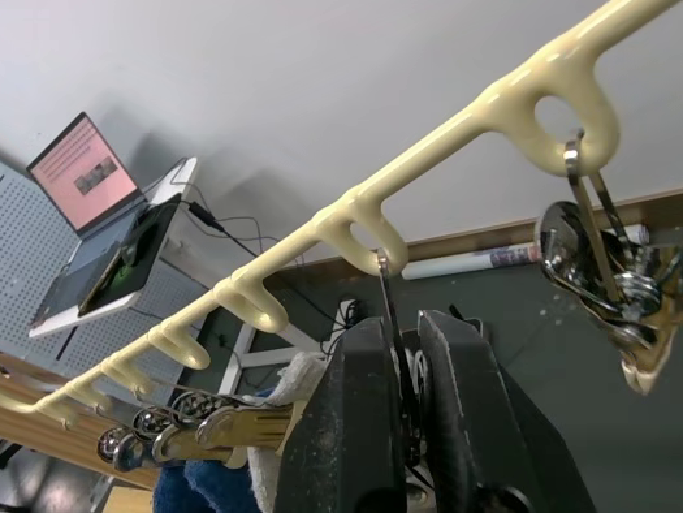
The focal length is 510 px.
Prompt: Which of the spot at column 109, row 219 or the spot at column 420, row 397 is the shorter distance from the camera? Use a full sentence.
Response: Looking at the spot at column 109, row 219 and the spot at column 420, row 397, the camera sits closer to the spot at column 420, row 397.

Prompt: Farther one, the spot at column 468, row 237 or the spot at column 33, row 198? Use a full sentence.
Response: As for the spot at column 468, row 237 and the spot at column 33, row 198, the farther away is the spot at column 33, row 198.

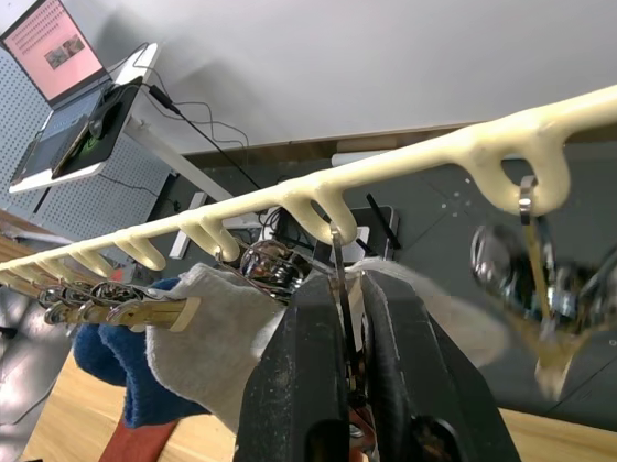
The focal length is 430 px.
Prompt: Which of the spot at column 97, row 128 or the spot at column 176, row 455 is the shorter distance from the camera? Use a full sentence.
Response: Looking at the spot at column 97, row 128 and the spot at column 176, row 455, the camera sits closer to the spot at column 176, row 455.

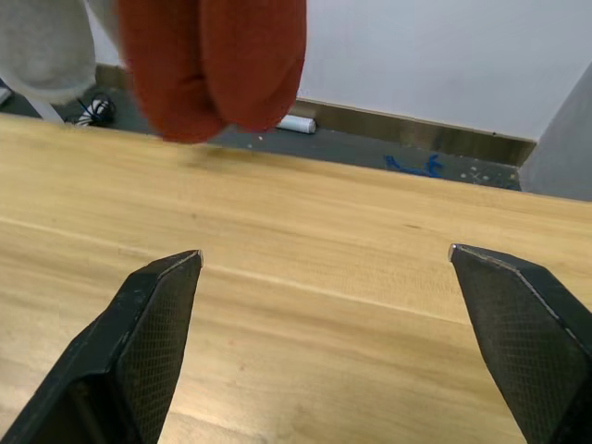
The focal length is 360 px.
Prompt: Which of the spot at column 388, row 414 or the spot at column 250, row 195 is the shorter distance from the camera? Use a full sentence.
Response: Looking at the spot at column 388, row 414 and the spot at column 250, row 195, the camera sits closer to the spot at column 388, row 414.

